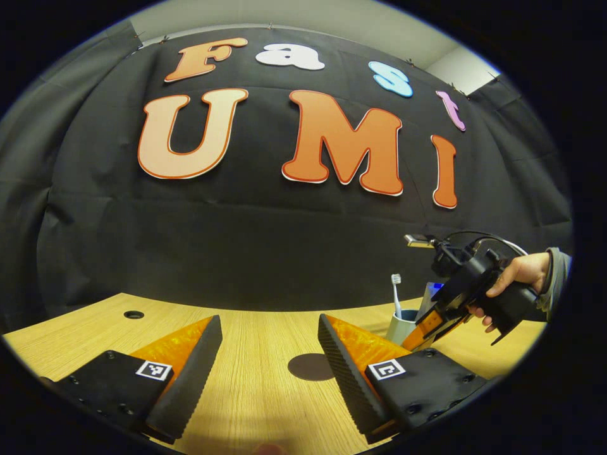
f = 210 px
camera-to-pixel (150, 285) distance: 438 mm
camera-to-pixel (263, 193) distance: 481 mm
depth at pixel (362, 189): 548 mm
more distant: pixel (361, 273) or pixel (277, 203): pixel (361, 273)
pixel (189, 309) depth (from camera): 463 mm
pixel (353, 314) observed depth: 570 mm
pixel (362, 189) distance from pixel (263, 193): 274 mm
